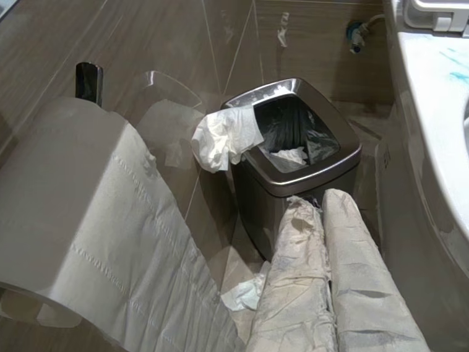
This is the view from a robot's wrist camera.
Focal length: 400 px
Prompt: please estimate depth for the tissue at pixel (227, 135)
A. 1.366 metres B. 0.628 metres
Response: B. 0.628 metres

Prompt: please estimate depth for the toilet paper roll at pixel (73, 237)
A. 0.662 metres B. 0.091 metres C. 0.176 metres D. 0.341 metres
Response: C. 0.176 metres

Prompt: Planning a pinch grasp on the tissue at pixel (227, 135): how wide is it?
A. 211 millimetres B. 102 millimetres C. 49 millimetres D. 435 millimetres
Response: B. 102 millimetres

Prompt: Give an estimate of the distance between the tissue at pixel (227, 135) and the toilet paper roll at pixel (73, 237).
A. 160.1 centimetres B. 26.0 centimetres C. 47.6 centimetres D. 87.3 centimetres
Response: C. 47.6 centimetres

